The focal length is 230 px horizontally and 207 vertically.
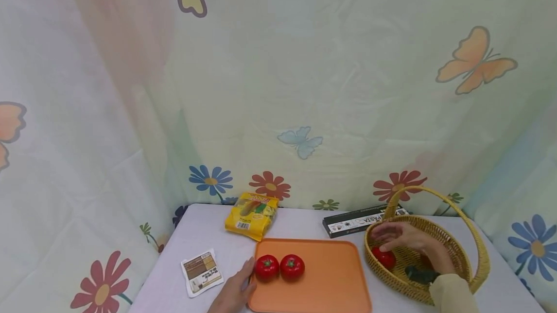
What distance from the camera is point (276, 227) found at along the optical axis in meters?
0.784

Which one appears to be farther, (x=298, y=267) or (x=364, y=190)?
(x=364, y=190)

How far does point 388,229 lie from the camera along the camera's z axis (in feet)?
2.075

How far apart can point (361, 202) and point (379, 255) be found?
0.226 metres

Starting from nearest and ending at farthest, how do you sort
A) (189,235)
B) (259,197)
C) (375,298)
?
(375,298)
(189,235)
(259,197)

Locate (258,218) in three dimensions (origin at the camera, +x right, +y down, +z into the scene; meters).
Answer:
(-0.064, 0.221, 0.740)

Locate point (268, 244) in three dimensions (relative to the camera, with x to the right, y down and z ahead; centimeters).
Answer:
(-3.1, 30.5, 71.8)

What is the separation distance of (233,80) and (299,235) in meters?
0.558

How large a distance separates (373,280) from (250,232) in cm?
37.1

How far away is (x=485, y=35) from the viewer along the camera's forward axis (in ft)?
1.567

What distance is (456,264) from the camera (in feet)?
1.997

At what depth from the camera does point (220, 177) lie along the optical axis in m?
0.785

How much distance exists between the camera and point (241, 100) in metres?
0.573

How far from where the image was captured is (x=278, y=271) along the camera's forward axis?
0.625m

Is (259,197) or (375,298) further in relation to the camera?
(259,197)

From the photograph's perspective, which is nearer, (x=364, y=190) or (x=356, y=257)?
(x=356, y=257)

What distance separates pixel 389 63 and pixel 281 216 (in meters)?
0.607

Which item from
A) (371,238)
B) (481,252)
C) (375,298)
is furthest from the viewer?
(371,238)

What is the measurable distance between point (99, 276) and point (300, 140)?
0.576 m

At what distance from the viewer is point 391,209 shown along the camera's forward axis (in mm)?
665

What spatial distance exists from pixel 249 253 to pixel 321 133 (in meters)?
0.445

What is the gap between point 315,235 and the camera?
0.755 meters

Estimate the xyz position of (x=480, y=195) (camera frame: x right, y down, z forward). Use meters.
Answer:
(0.639, 0.137, 0.729)
